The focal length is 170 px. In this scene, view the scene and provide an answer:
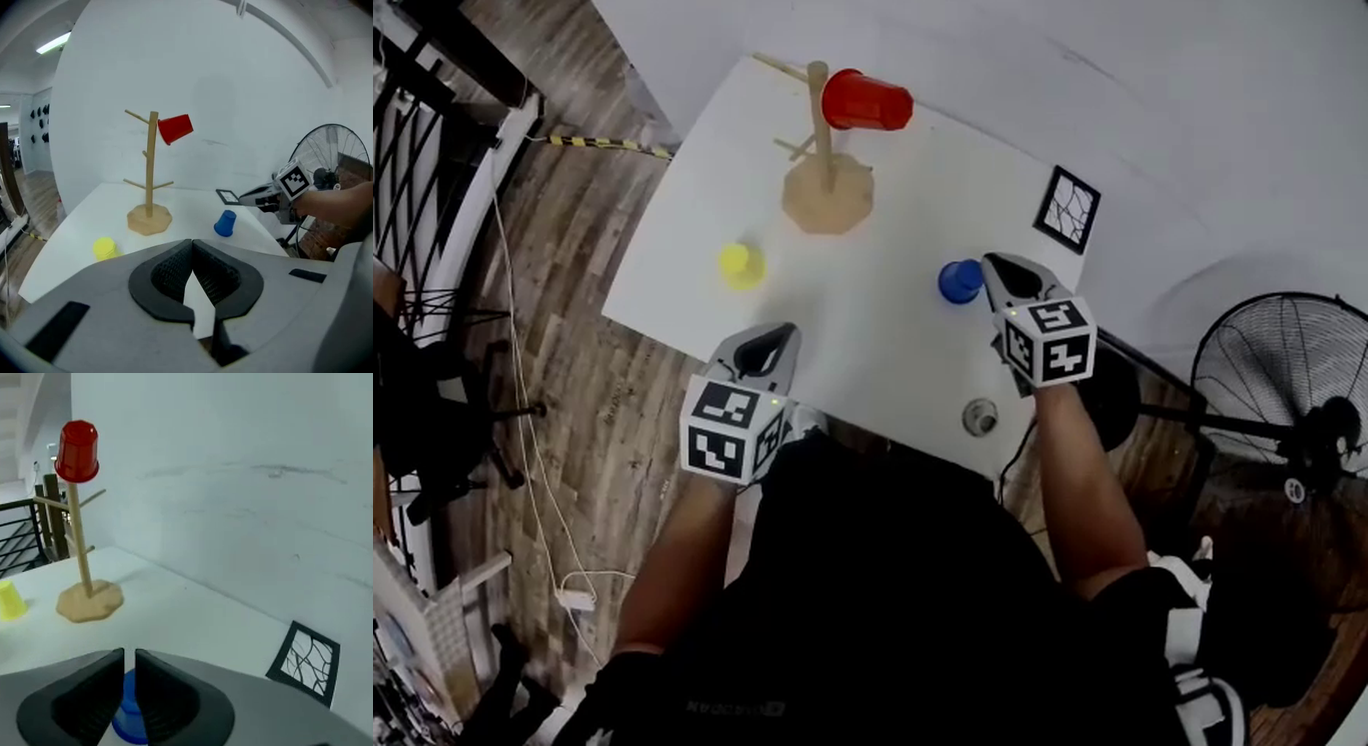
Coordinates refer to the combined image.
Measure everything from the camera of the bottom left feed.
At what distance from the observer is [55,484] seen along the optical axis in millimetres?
1520

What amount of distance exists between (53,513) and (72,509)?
1987mm

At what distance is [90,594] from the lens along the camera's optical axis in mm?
339

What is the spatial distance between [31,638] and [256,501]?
0.511m

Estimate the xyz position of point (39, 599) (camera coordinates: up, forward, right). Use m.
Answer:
(-0.100, 0.310, -0.355)

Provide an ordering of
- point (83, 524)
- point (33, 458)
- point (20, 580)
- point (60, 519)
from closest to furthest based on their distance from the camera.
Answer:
point (20, 580)
point (83, 524)
point (60, 519)
point (33, 458)

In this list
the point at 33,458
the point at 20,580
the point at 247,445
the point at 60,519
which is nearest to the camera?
the point at 247,445

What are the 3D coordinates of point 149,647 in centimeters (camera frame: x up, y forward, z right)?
(-14.7, 25.8, -5.4)

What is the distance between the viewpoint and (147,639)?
10.84 inches

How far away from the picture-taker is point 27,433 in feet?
5.082

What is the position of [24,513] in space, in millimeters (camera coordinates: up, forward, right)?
(643, 1492, -1994)

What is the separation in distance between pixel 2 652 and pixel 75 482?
0.334 metres

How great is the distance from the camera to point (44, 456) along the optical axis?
8.128ft

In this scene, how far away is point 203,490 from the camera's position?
1.306ft

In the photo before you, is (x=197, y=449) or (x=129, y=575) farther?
(x=129, y=575)

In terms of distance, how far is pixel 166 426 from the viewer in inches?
15.65

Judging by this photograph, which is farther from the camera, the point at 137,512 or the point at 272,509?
the point at 137,512

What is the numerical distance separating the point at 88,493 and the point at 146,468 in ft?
1.551

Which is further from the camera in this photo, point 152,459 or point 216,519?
point 152,459

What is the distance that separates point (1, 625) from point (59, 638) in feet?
0.520

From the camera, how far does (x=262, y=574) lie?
366 millimetres

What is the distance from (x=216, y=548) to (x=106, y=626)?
0.300 m

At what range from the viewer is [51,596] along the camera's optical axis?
33.2 cm
